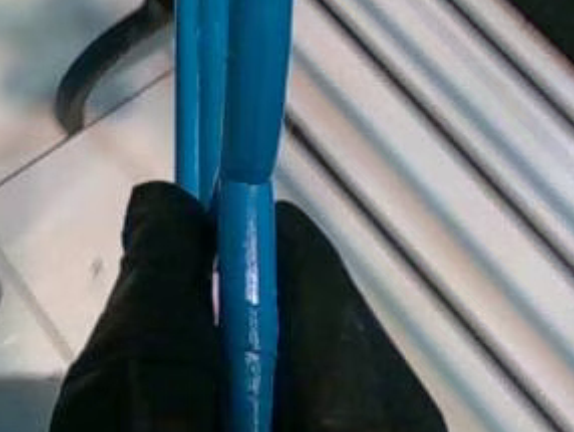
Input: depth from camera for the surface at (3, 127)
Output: about 80.0 centimetres
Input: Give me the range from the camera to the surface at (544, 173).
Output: about 88.6 centimetres
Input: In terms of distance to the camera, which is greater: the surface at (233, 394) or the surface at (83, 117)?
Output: the surface at (83, 117)
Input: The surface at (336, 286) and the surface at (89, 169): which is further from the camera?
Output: the surface at (89, 169)
